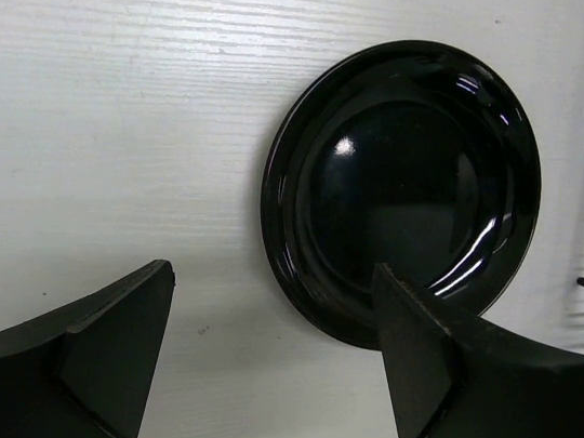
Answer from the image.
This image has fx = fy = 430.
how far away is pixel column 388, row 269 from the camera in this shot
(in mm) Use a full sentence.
From where the picture was taken, pixel column 388, row 269 is about 134 millimeters away.
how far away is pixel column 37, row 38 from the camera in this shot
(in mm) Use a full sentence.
From where the picture was taken, pixel column 37, row 38 is about 169 millimeters away.
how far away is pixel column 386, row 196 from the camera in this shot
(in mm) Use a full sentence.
From where the picture was taken, pixel column 386, row 196 is about 215 millimeters away.
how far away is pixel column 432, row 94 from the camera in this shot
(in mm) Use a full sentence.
From where the picture was taken, pixel column 432, row 94 is about 209 millimeters away.
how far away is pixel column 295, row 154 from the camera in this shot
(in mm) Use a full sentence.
From where the picture was taken, pixel column 295, row 154 is about 192 millimeters away.
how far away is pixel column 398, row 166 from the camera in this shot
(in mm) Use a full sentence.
From where the picture was taken, pixel column 398, row 166 is about 214 millimeters away.
